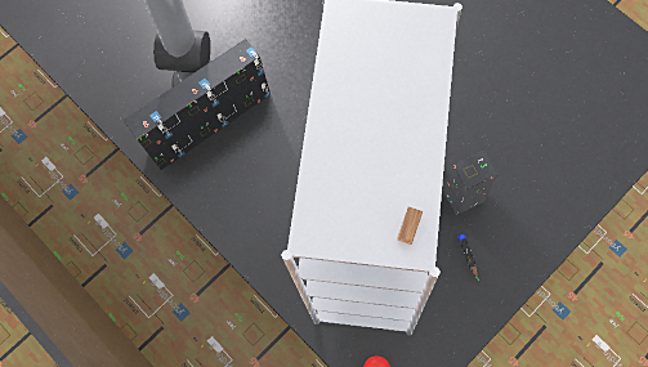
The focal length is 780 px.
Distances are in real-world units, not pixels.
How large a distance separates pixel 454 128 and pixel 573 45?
37.1 centimetres

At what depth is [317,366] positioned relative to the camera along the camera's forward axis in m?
2.277

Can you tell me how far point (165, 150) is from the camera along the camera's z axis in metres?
1.755

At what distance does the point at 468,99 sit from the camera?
1840 mm

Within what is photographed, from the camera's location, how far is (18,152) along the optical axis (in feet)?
8.300

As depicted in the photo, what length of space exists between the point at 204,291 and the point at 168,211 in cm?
28.0

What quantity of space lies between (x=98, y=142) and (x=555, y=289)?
150.1 centimetres

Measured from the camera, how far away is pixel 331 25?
1167 millimetres

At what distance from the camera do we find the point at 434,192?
1080 mm

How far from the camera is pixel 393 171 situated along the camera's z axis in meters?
1.092

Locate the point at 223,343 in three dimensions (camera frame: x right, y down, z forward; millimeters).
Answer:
(-294, 468, 2312)

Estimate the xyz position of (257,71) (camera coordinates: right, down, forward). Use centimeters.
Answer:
(-14.8, -24.9, 172.7)

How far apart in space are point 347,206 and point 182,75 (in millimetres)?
807

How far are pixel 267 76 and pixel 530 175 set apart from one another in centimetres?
66.7

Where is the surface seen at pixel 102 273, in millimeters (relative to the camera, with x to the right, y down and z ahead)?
(-669, 272, 2395)

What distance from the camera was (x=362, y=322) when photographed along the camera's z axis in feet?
5.529

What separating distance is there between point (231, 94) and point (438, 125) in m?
0.740

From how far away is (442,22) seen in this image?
115.9 centimetres
